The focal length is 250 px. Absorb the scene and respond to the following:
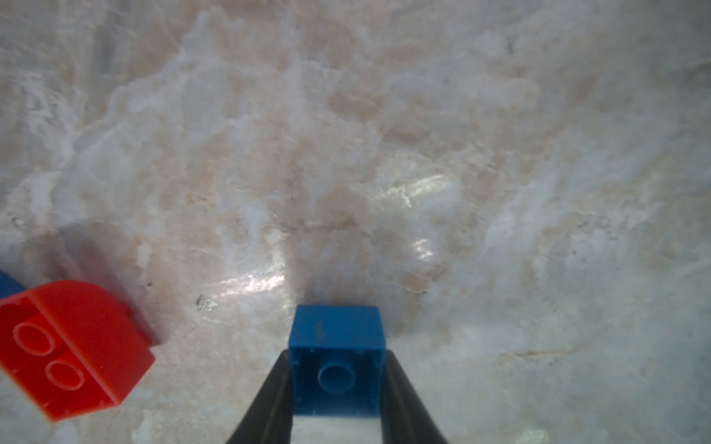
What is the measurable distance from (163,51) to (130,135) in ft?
0.09

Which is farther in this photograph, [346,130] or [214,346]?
[214,346]

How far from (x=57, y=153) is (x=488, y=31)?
14.4 centimetres

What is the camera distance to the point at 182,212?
3.60 inches

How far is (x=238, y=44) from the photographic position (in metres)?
0.07

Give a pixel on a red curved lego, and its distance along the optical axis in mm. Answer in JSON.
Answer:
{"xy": [73, 346], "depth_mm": 83}

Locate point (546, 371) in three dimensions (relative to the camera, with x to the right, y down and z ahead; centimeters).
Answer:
(9.3, 6.2, 11.0)

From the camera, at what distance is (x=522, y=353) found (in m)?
0.11

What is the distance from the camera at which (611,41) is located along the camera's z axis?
71 mm

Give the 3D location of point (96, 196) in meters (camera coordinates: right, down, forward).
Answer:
(-0.088, -0.009, 0.091)

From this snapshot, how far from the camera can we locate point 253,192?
8.8 cm

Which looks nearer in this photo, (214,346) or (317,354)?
(317,354)

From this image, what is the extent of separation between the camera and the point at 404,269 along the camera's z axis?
96 mm

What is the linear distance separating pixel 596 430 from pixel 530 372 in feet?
0.17

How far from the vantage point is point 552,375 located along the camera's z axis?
0.11 m

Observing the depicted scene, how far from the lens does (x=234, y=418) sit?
126mm

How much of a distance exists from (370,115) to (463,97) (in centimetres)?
2.9

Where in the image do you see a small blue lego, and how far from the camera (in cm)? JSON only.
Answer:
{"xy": [336, 330], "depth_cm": 8.8}
